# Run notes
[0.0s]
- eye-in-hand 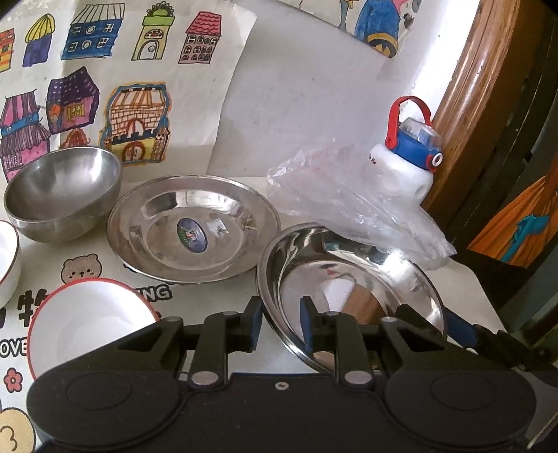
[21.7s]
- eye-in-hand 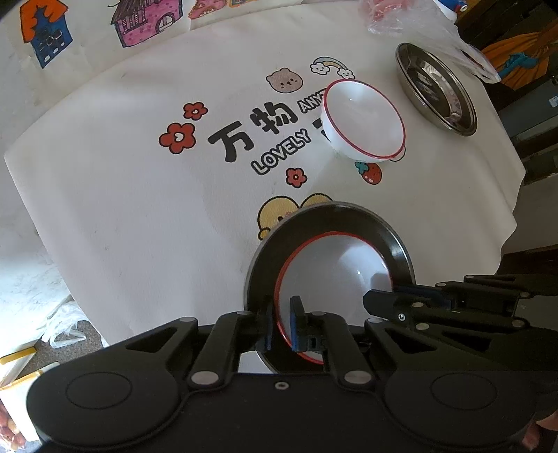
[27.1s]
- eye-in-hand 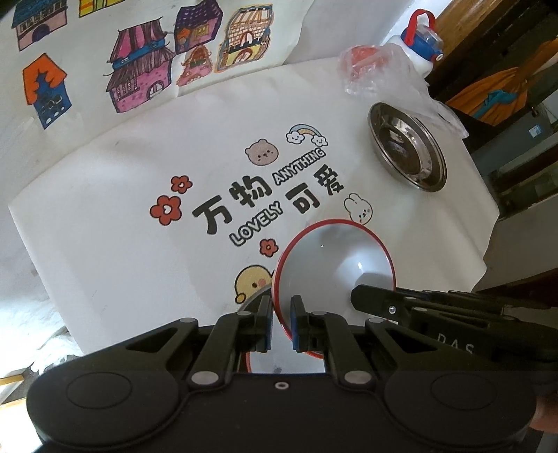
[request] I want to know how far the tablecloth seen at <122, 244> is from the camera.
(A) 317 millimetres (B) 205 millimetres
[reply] B
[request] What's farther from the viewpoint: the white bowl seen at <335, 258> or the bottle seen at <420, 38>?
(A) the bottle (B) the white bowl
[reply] A
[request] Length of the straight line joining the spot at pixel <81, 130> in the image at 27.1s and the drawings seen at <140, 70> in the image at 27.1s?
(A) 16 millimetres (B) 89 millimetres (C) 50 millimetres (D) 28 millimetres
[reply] B
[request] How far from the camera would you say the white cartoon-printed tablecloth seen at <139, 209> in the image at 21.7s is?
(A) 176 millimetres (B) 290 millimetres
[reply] A
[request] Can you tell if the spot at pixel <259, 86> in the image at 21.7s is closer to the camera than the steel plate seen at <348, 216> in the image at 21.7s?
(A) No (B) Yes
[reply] A
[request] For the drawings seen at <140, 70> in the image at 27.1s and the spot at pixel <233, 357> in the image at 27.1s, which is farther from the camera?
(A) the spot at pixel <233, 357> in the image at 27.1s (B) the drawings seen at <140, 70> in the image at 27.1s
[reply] B
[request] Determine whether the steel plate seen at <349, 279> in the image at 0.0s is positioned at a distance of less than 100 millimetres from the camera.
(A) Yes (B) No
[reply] B
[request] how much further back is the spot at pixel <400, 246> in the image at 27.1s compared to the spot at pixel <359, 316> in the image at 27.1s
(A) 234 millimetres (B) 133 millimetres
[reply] B
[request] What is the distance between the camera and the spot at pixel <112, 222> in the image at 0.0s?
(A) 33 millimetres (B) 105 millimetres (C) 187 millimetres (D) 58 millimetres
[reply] C
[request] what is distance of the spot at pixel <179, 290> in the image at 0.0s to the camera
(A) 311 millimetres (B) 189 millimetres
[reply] B
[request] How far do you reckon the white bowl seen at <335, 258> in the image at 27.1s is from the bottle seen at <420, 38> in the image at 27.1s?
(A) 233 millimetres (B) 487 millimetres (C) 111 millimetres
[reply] B
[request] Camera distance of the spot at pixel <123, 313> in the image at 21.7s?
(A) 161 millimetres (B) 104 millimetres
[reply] A
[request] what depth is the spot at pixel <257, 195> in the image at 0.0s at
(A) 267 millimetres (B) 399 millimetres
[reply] A
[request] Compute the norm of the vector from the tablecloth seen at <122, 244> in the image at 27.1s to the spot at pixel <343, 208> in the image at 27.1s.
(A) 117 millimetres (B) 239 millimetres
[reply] B
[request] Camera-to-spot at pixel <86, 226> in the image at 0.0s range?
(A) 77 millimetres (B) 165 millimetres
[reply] B
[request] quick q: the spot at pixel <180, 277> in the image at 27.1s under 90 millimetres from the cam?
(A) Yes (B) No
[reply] B
